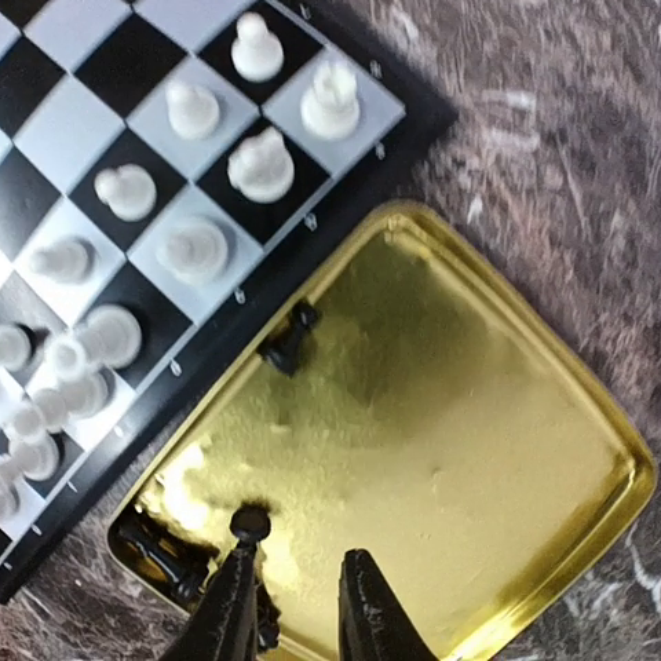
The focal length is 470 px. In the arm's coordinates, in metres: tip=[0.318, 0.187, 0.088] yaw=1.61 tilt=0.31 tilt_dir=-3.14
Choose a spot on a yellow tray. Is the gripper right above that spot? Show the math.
Yellow tray: at (441, 439)
Spot straight below the gripper: (295, 447)
Offset right in the image ≈ 0.054 m
Offset up in the image ≈ 0.002 m
Image right, in the arm's axes = (cos(yaw), sin(yaw)) = (cos(1.61), sin(1.61)) = (-0.039, 0.999)
Image up, in the arm's axes = (-sin(yaw), cos(yaw)) = (-0.999, -0.039)
Move = offset right · image right + offset up · image up = 0.054 · (-0.039, 0.999) + 0.002 · (-0.999, -0.039) = (-0.004, 0.054) m
Target = tip + move = (0.318, 0.187) + (-0.004, 0.054) = (0.314, 0.241) m
Distance to move = √((-0.004)² + 0.054²) = 0.054 m
Lined up (within 0.02 m)? 0.054 ≥ 0.02, so no
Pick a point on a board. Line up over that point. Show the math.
Board: at (3, 102)
Spot straight below the gripper: (295, 447)
Offset right in the image ≈ -0.106 m
Offset up in the image ≈ 0.129 m
Image right, in the arm's axes = (cos(yaw), sin(yaw)) = (cos(1.61), sin(1.61)) = (-0.039, 0.999)
Image up, in the arm's axes = (-sin(yaw), cos(yaw)) = (-0.999, -0.039)
Move = offset right · image right + offset up · image up = -0.106 · (-0.039, 0.999) + 0.129 · (-0.999, -0.039) = (-0.125, -0.111) m
Target = tip + move = (0.318, 0.187) + (-0.125, -0.111) = (0.193, 0.076) m
Distance to move = √((-0.125)² + (-0.111)²) = 0.167 m
Lined up to begin with (within 0.02 m)? 0.167 ≥ 0.02, so no
